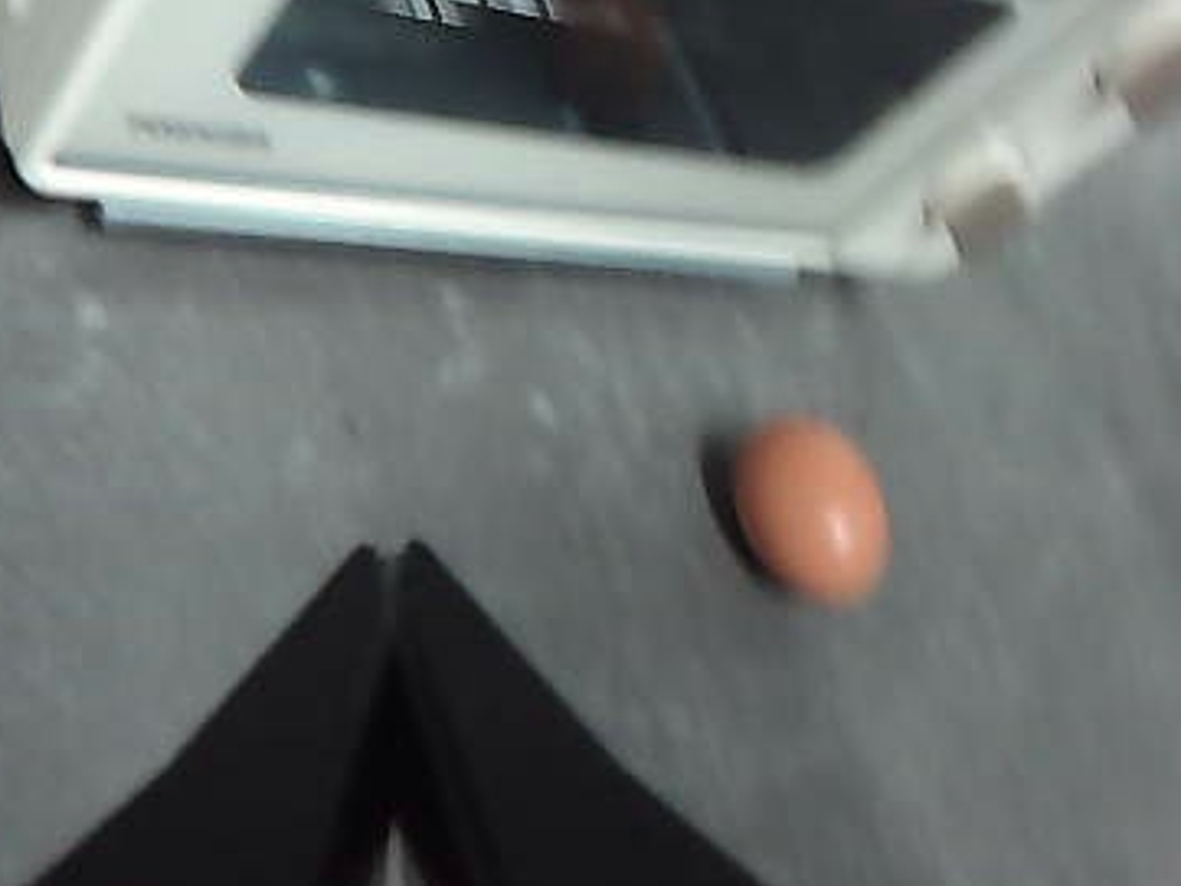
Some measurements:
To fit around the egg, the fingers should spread 0.047 m.
